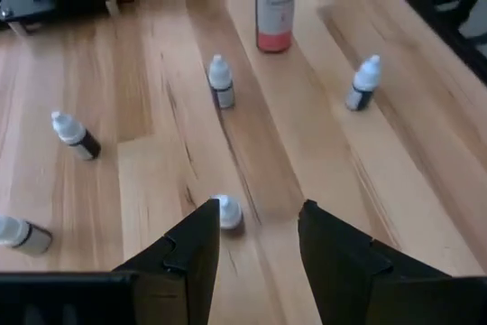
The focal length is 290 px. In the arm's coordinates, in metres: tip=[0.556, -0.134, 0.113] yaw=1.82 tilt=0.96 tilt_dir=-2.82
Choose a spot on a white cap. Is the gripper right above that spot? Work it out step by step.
White cap: pixel (230, 208)
Spot straight below the gripper: (267, 279)
Offset right in the image ≈ -0.020 m
Offset up in the image ≈ 0.032 m
Image right, in the arm's axes = (cos(yaw), sin(yaw)) = (cos(1.82), sin(1.82)) = (-0.247, 0.969)
Image up, in the arm's axes = (-sin(yaw), cos(yaw)) = (-0.969, -0.247)
Move = offset right × image right + offset up × image up = -0.020 × (-0.247, 0.969) + 0.032 × (-0.969, -0.247) = (-0.026, -0.027) m
New position = tip + move = (0.556, -0.134) + (-0.026, -0.027) = (0.530, -0.161) m
Distance to move = √((-0.026)² + (-0.027)²) = 0.037 m
Lined up (within 0.02 m)? 0.037 ≥ 0.02, so no
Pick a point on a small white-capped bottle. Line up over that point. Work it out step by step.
Small white-capped bottle: pixel (12, 233)
Spot straight below the gripper: (267, 279)
Offset right in the image ≈ -0.155 m
Offset up in the image ≈ 0.020 m
Image right, in the arm's axes = (cos(yaw), sin(yaw)) = (cos(1.82), sin(1.82)) = (-0.247, 0.969)
Image up, in the arm's axes = (-sin(yaw), cos(yaw)) = (-0.969, -0.247)
Move = offset right × image right + offset up × image up = -0.155 × (-0.247, 0.969) + 0.020 × (-0.969, -0.247) = (0.019, -0.155) m
New position = tip + move = (0.556, -0.134) + (0.019, -0.155) = (0.575, -0.289) m
Distance to move = √(0.019² + (-0.155)²) = 0.156 m
Already lined up (within 0.02 m)? 0.156 ≥ 0.02, so no
